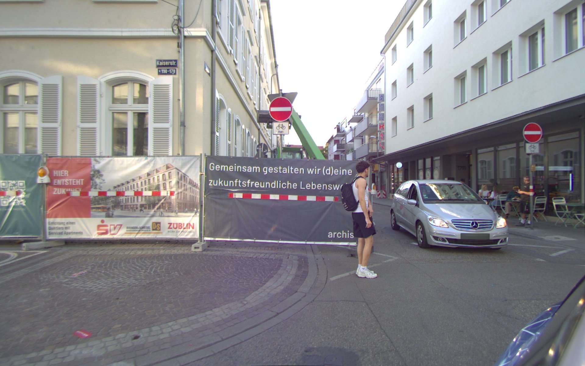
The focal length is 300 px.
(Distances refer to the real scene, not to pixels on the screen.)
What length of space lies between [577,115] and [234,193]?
1150cm

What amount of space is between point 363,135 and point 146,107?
35.0 meters

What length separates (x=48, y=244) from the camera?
6673mm

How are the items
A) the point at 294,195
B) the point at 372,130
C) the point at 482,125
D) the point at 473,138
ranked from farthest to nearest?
the point at 372,130 → the point at 473,138 → the point at 482,125 → the point at 294,195

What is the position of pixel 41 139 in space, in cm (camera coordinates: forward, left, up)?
(725, 592, 92)

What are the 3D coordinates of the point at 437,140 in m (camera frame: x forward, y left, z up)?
(16.55, -8.18, 2.06)

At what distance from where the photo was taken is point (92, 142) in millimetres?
7245

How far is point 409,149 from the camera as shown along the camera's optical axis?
20.7 metres

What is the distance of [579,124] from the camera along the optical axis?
9.94m

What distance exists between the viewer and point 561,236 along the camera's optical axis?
319 inches

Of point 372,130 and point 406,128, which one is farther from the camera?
point 372,130

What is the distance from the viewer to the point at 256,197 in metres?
6.56

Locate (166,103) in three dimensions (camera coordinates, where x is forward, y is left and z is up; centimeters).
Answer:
(726, 293, 174)

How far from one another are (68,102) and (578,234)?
536 inches

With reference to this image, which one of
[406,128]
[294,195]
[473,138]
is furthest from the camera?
[406,128]

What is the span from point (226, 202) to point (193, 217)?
765 mm

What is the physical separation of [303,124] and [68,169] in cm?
816

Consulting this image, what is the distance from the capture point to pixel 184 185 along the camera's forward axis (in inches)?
264

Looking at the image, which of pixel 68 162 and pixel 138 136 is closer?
pixel 68 162

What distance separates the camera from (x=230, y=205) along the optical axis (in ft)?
21.6

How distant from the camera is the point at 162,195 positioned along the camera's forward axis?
666cm

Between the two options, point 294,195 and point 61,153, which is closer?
point 294,195

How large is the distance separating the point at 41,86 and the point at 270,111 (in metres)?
5.48
